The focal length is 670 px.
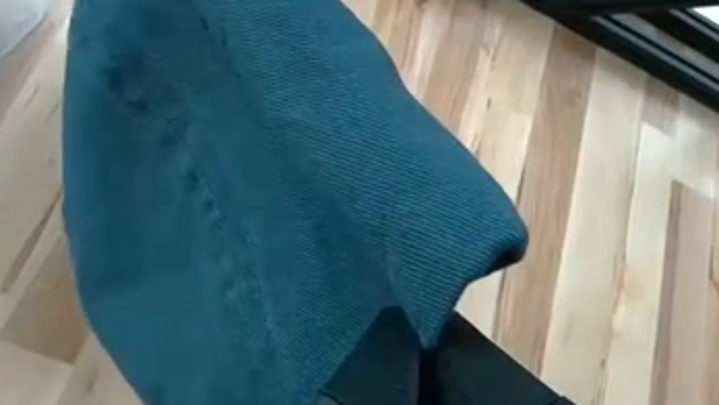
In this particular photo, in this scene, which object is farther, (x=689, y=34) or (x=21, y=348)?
(x=689, y=34)

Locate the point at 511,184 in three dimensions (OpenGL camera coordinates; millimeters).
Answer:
(109, 12, -481)

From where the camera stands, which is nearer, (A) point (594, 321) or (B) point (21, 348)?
(B) point (21, 348)

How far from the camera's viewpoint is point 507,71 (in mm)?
520

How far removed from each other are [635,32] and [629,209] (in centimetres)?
15.9

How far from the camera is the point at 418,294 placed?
0.097 meters

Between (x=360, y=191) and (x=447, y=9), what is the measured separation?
0.444 metres

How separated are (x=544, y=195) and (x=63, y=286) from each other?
1.071ft

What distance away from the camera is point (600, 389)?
447 mm

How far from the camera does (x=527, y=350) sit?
1.436 ft

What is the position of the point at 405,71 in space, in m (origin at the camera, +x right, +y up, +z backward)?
(0.033, 0.094, -0.483)

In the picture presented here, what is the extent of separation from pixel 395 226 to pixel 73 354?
0.291 meters

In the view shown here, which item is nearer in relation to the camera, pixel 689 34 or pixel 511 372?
pixel 511 372

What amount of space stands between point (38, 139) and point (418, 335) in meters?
0.338

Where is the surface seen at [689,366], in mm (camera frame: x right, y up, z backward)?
(242, -121, -481)

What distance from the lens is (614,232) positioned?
502 mm

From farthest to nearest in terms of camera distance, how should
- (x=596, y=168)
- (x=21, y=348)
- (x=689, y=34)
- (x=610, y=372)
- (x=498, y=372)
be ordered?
(x=689, y=34), (x=596, y=168), (x=610, y=372), (x=21, y=348), (x=498, y=372)

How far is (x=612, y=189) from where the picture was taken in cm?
51.6

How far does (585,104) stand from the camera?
538 mm

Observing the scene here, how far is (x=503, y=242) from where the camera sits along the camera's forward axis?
0.099m

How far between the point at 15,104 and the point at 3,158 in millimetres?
33

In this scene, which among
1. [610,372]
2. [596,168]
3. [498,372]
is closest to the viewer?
[498,372]

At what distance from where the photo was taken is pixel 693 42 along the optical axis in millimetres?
590
